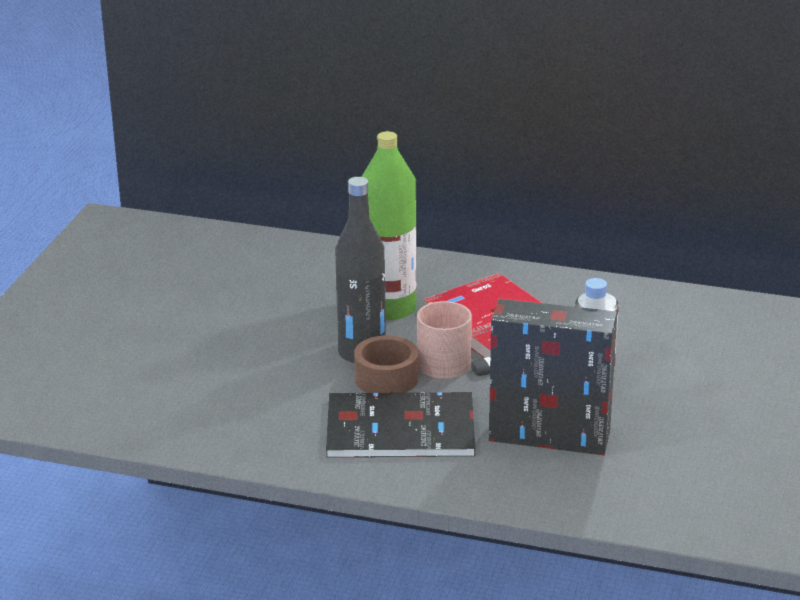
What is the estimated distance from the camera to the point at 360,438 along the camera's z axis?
8.737 feet

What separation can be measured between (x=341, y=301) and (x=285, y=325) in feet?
0.57

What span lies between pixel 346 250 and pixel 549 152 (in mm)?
573

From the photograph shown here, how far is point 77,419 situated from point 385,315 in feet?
1.64

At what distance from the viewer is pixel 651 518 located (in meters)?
2.52

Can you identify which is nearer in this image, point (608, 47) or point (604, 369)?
point (604, 369)

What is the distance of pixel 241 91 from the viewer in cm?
330.6

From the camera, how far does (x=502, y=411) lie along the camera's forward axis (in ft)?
8.68

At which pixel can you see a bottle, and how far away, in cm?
(359, 275), 278.0 cm

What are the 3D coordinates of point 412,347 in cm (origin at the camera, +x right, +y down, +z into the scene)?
(1.9, 7.3, 281.1)

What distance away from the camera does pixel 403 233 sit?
9.508ft

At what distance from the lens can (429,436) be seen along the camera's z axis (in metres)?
2.67

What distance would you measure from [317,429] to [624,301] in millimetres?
612

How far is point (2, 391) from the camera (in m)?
2.80

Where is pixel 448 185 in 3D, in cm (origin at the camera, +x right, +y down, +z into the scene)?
(8.7, -20.6, 328.2)

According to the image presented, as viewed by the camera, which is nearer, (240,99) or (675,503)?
(675,503)

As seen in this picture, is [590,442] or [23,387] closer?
[590,442]

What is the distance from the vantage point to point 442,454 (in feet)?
8.68
